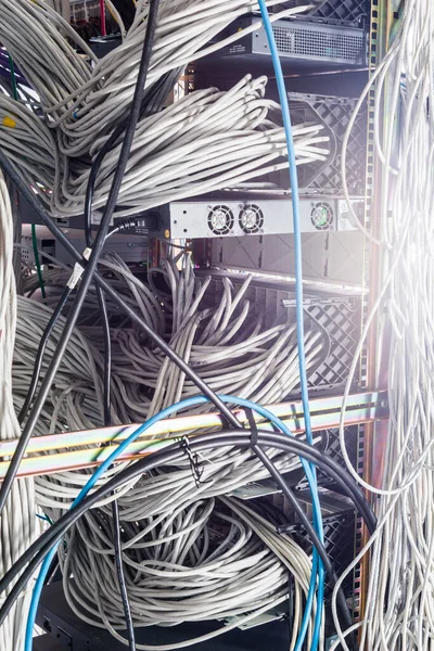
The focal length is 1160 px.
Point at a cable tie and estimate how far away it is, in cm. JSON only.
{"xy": [192, 462], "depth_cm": 122.2}
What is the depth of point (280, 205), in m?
1.281
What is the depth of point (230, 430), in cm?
119.9
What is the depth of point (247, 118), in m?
1.223
